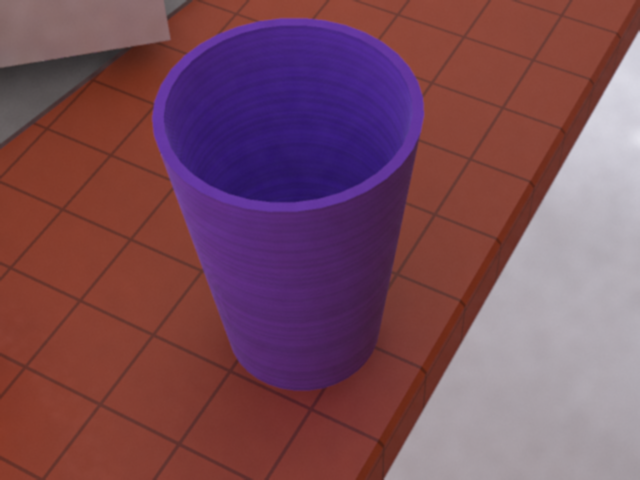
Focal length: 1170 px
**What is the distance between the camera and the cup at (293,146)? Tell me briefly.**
It's roughly 364 mm from the lens.

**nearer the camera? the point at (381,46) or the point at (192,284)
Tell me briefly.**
The point at (381,46) is the nearer one.

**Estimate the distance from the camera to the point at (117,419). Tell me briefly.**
371 mm.

